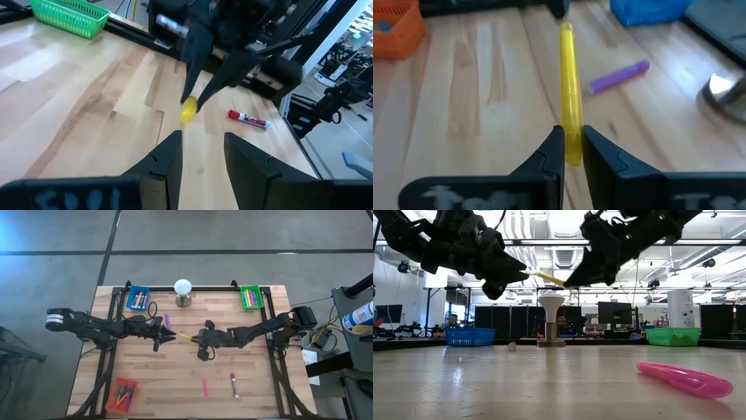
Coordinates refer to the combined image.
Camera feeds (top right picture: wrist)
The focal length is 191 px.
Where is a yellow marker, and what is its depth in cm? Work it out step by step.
Location: (570, 87)
Endpoints: (560, 93), (580, 93)
Span in the image = 580 - 560 = 20 px
Actual span: about 1.2 cm
Distance from the camera = focal length * actual span / span in the image = 191 * 1.2 / 20 = 11.5 cm
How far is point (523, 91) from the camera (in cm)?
29.6
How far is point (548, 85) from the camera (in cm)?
30.5
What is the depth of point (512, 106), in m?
0.278
